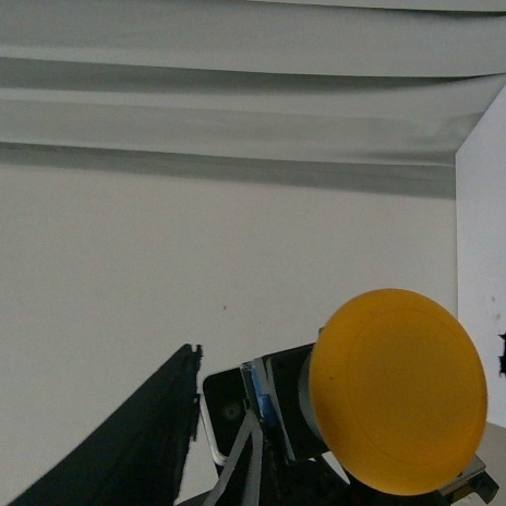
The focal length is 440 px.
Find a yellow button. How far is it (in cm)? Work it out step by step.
Position in the image: (397, 381)
Edges: (317, 419), (480, 364)
Apparent size = sqrt((480 - 317)**2 + (419 - 364)**2) = 172 px
Physical size ~ 3.3 cm
Distance from the camera = focal length * physical size / apparent size = 440 * 3.3 / 172 = 8.4 cm
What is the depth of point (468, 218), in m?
0.75
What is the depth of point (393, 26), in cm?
50.0
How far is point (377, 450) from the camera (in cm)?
7.4
